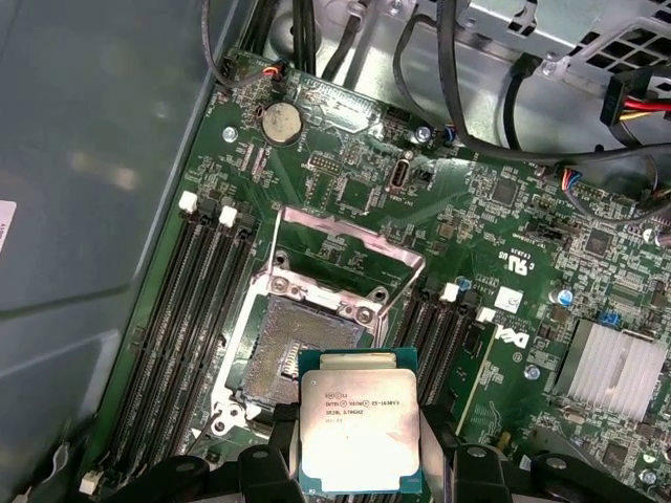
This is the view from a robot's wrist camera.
Question: Work out how far pixel column 434, row 261 is from the camera's viewpoint. Roughly is fine. Spell it out.
Answer: Two hundred twenty-one millimetres

Question: What depth does the camera see pixel column 601, row 143 at? Roughly is fine. Spell it out.
Answer: Two hundred thirty-five millimetres

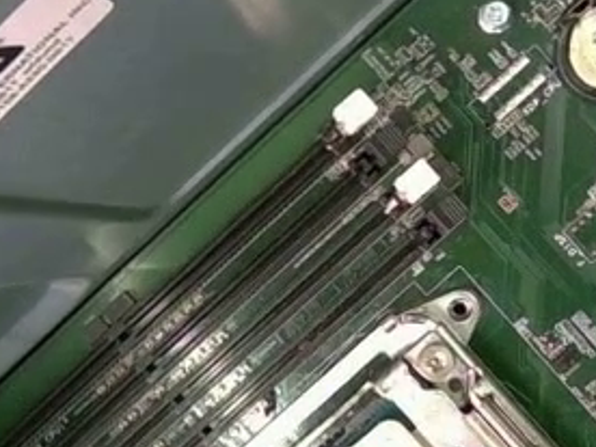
Question: Work out how far pixel column 331, row 55 is from the camera's viewpoint. Roughly is fine. Spell it out.
Answer: Two hundred four millimetres

Question: What depth does the camera see pixel column 545, row 303 at? Roughly is fine. Spell it out.
Answer: Two hundred millimetres

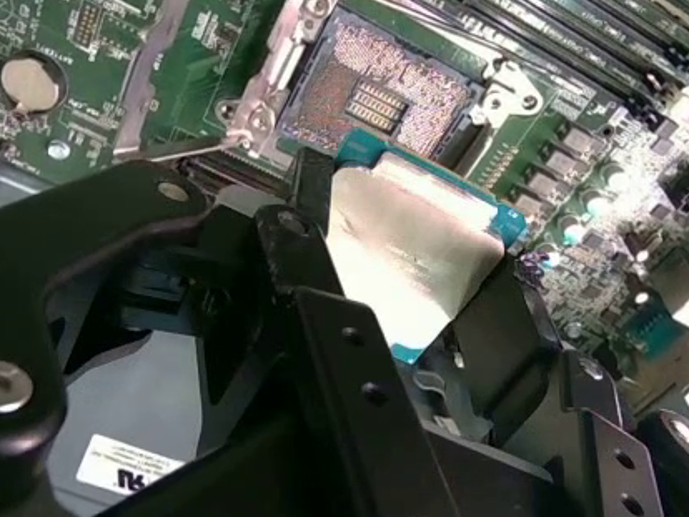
Question: Work out how far pixel column 538, row 467 is from the camera's viewpoint. Roughly is fine. Spell it out.
Answer: Ninety-seven millimetres

Question: What depth does the camera see pixel column 107, row 236 at? Roughly is fine. Spell it out.
Answer: Eighty-nine millimetres

